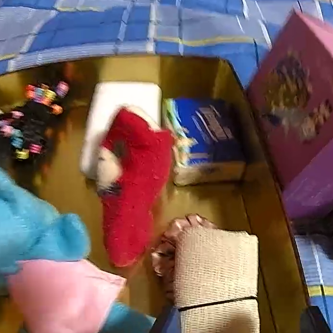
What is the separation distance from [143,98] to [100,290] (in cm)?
17.1

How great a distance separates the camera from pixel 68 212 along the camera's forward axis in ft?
0.693

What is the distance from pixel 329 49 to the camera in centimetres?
13.5

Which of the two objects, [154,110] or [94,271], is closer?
[94,271]

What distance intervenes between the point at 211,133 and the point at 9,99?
0.662 feet

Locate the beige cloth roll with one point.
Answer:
(220, 321)

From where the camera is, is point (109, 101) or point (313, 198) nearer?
point (313, 198)

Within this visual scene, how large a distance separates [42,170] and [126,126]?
0.323 feet

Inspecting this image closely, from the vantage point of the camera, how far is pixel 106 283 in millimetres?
140

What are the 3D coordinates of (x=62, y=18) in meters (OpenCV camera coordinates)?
(-0.173, -0.235, 0.402)

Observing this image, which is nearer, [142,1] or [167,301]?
[167,301]

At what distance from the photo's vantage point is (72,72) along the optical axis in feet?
0.838

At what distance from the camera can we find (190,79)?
0.269m

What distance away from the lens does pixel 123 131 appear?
0.179m

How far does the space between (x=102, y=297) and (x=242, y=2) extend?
603 millimetres

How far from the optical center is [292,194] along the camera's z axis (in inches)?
6.77

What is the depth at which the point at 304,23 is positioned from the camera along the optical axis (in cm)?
15.7

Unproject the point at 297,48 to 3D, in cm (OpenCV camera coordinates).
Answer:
(7.5, -7.8, 16.2)
